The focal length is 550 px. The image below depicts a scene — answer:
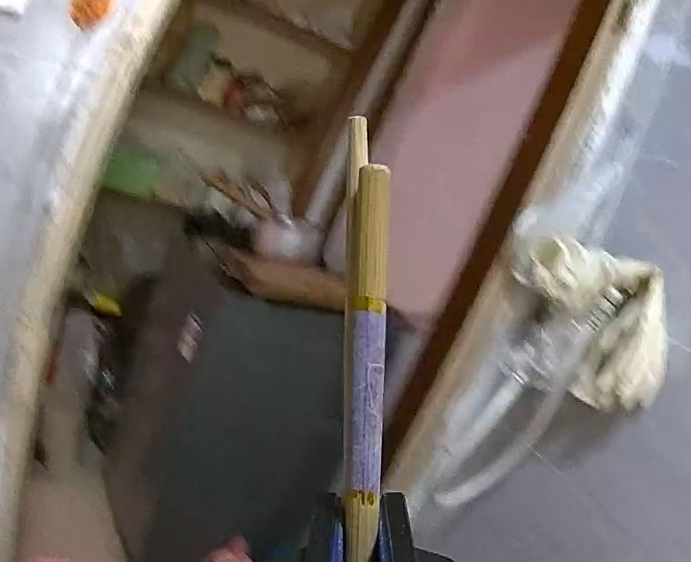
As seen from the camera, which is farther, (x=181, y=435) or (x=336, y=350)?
(x=336, y=350)

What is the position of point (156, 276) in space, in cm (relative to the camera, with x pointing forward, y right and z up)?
(159.0, -56.9, 2.4)

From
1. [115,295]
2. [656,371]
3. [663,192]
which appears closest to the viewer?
[656,371]

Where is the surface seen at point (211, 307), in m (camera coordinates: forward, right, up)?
(1.135, -0.282, -0.051)

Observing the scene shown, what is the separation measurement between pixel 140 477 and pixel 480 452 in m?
0.861

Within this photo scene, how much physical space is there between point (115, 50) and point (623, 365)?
80.1 cm

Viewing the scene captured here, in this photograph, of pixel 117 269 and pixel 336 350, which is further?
pixel 117 269

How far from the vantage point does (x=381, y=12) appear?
1903mm

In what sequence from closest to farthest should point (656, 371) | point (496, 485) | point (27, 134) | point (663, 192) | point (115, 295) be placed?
1. point (27, 134)
2. point (656, 371)
3. point (663, 192)
4. point (496, 485)
5. point (115, 295)

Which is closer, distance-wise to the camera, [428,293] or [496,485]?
[496,485]

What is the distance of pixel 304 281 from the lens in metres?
1.299

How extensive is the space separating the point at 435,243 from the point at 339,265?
497mm

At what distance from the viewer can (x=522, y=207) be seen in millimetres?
936

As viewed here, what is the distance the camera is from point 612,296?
2.578 ft

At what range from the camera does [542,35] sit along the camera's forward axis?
50.51 inches

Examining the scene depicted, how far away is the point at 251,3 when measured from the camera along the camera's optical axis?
177.1cm

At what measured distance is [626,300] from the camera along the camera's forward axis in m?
0.780

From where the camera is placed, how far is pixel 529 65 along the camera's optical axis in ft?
4.253

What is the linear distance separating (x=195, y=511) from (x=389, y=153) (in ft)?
4.019

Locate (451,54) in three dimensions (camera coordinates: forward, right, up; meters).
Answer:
(1.618, 0.328, 0.729)

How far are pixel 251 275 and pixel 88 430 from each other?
933 mm

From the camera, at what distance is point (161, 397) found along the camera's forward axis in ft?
4.118

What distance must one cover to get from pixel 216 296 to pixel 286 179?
3.330 feet
